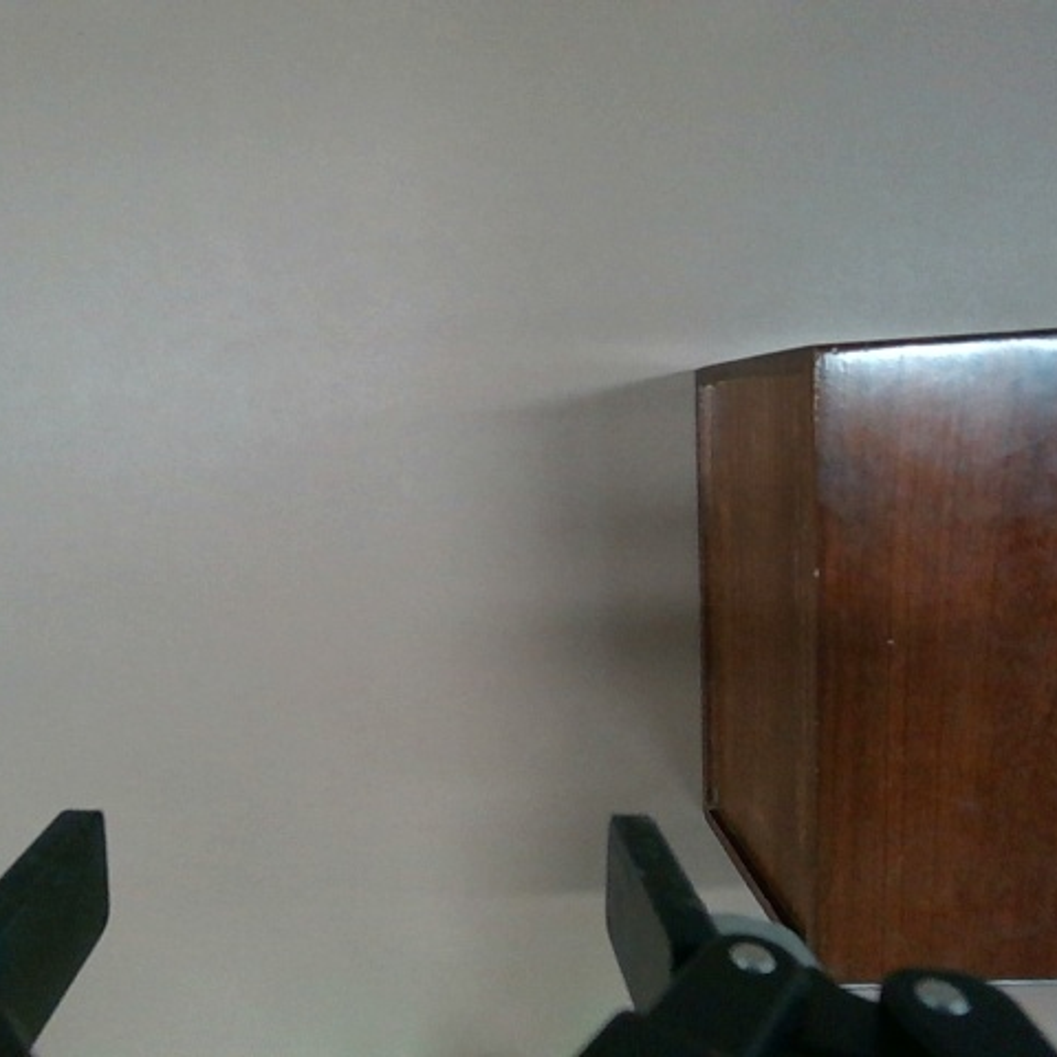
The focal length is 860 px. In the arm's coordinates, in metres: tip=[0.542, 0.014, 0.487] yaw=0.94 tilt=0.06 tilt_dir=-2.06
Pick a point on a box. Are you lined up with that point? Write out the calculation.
Box: at (930, 661)
Going straight down, the gripper lands at: (436, 557)
Gap right in the picture ~ 0.258 m
Gap up in the picture ~ -0.031 m
Picture right, in the arm's axes = (cos(yaw), sin(yaw)) = (cos(0.94), sin(0.94)) = (0.590, 0.808)
Picture up, in the arm's axes = (-sin(yaw), cos(yaw)) = (-0.808, 0.590)
Move = gap right * picture right + gap up * picture up = 0.258 * (0.590, 0.808) + (-0.031) * (-0.808, 0.590) = (0.177, 0.190) m
New position = tip + move = (0.542, 0.014) + (0.177, 0.190) = (0.719, 0.204) m
Distance to move = sqrt(0.177**2 + 0.190**2) = 0.260 m
Lined up (within 0.02 m)? 0.260 >= 0.02, so no
